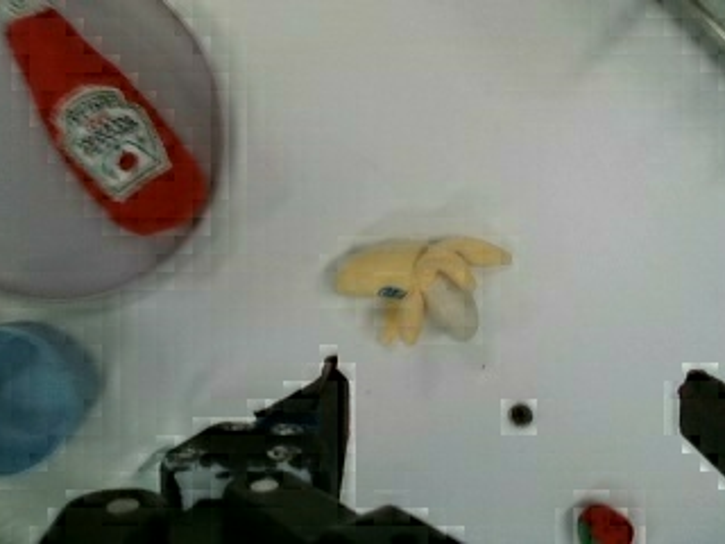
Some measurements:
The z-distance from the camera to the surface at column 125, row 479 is 49.9 centimeters.
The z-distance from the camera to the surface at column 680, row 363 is 50.8 centimeters.
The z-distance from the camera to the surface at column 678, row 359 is 50.8 centimeters.
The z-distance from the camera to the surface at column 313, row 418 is 12.7 centimeters.
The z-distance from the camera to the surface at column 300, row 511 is 9.4 centimeters.
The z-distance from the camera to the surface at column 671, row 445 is 50.3 centimeters.
